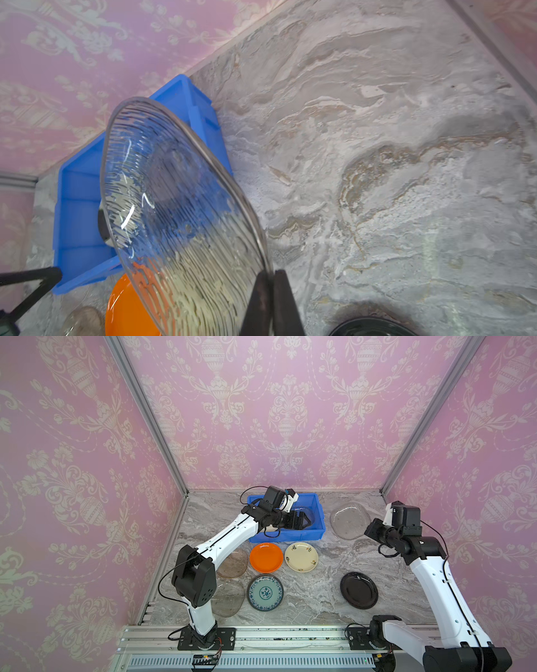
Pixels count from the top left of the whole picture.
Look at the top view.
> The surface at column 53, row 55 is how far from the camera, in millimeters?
424 mm
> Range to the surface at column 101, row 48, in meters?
0.437 m
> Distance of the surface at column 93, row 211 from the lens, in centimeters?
47.8 cm
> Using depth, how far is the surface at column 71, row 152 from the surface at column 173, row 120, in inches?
32.0 in
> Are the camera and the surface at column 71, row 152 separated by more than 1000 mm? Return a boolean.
false
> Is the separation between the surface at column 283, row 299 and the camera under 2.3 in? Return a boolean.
false
